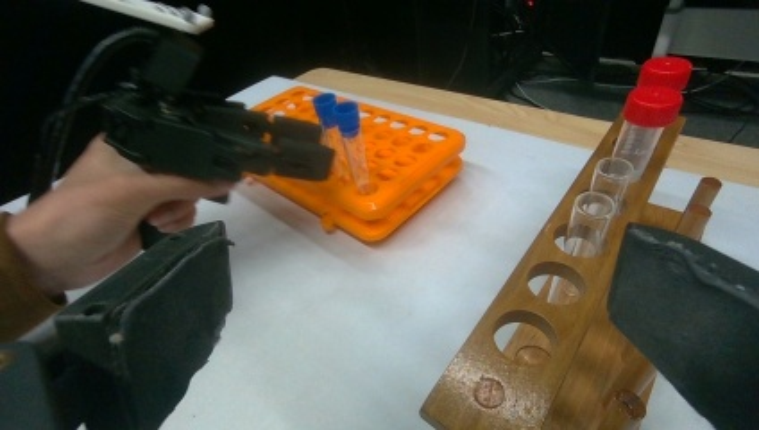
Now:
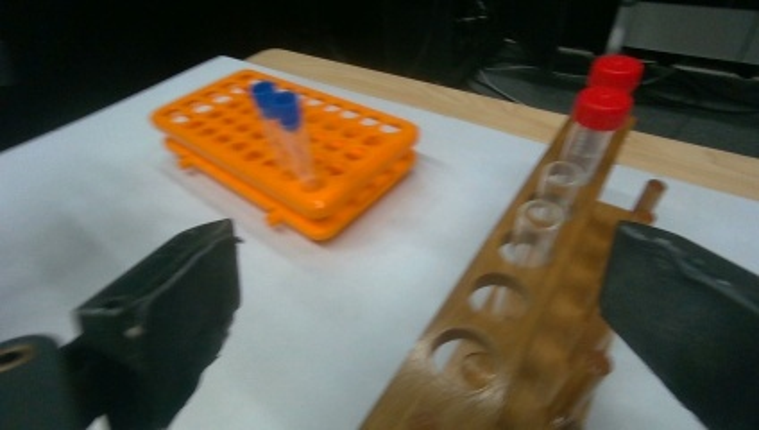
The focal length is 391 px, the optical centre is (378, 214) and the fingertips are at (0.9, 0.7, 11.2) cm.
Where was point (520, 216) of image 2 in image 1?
[574, 209]
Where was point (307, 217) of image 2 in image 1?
[361, 219]
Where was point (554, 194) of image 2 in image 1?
[605, 189]
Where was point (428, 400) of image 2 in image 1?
[492, 371]
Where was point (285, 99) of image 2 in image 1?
[347, 108]
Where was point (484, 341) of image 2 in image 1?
[541, 323]
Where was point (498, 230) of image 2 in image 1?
[551, 224]
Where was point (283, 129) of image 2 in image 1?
[342, 137]
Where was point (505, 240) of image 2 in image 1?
[559, 233]
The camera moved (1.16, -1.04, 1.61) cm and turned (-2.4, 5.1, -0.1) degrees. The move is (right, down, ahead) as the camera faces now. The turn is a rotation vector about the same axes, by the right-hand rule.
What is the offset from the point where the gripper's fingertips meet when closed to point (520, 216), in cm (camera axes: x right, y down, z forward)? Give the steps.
Match in image 1: (574, 209)
Lens distortion: small
Corrected for the turn = (574, 209) rotated by (2.4, -5.1, 0.1) degrees = (532, 193)
Disparity in y = 193 - 216 = -23 px
Pixels from centre = 193 - 214 = -21 px
Depth = (focal length * move down - pixels from centre * move ahead) / disparity = (391 * (-1.04) - (-21) * 1.61) / (-23) = (-406.64 - (-33.81)) / (-23) = -372.83 / (-23) = 16.2 cm
Right of the camera = (x - centre x) * depth / focal length = (520 - 378) * 16.2 / 391 = 5.9 cm
Down from the camera = (y - centre y) * depth / focal length = (216 - 214) * 16.2 / 391 = 0.1 cm
From the fingertips = (right, down, depth) - fingertips = (5.9, 0.1, 16.2) - (0.9, 0.7, 11.2) = (5.0, -0.6, 5.0) cm
Would closing now pinch that exact spot? no
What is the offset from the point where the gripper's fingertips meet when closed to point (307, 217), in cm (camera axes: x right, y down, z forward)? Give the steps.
Match in image 1: (361, 219)
Lens distortion: small
Corrected for the turn = (361, 219) rotated by (2.4, -5.1, 0.1) degrees = (326, 203)
Disparity in x = 326 - 307 = 19 px
Pixels from centre = 326 - 378 = -52 px
Depth = (focal length * move right - pixels from centre * move ahead) / disparity = (391 * 1.16 - (-52) * 1.61) / 19 = (453.56 - (-83.72)) / 19 = 537.28 / 19 = 28.3 cm
Right of the camera = (x - centre x) * depth / focal length = (307 - 378) * 28.3 / 391 = -5.1 cm
Down from the camera = (y - centre y) * depth / focal length = (217 - 214) * 28.3 / 391 = 0.2 cm
From the fingertips = (right, down, depth) - fingertips = (-5.1, 0.2, 28.3) - (0.9, 0.7, 11.2) = (-6.0, -0.5, 17.1) cm
Would closing now pinch that exact spot? no
